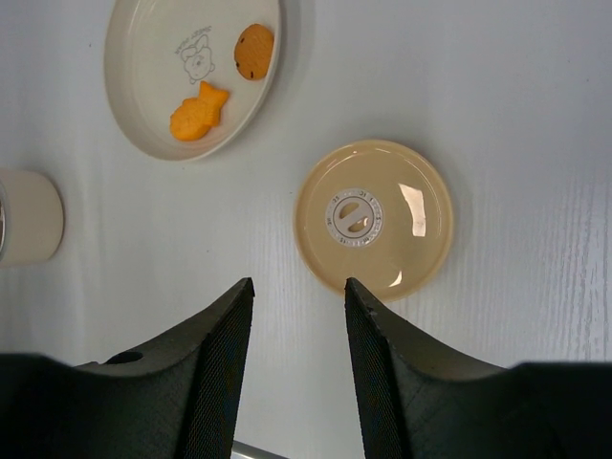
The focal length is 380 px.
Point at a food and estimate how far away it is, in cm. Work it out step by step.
Pixel: (255, 42)
Endpoints: (248, 78), (257, 24)
Span in the image = √((257 − 248)² + (78 − 24)²) = 55 px
Real span ≈ 4.2 cm
Depth = focal length × real span / span in the image = 380 × 4.2 / 55 = 29.0 cm
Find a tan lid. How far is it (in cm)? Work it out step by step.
Pixel: (373, 222)
Endpoints: (297, 205), (451, 232)
Span in the image = √((451 − 297)² + (232 − 205)²) = 156 px
Real span ≈ 11.4 cm
Depth = focal length × real span / span in the image = 380 × 11.4 / 156 = 27.8 cm
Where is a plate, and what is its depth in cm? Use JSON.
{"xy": [166, 45], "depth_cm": 35.4}
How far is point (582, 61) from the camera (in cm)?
21.8
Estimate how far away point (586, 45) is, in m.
0.217
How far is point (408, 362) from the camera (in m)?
0.070
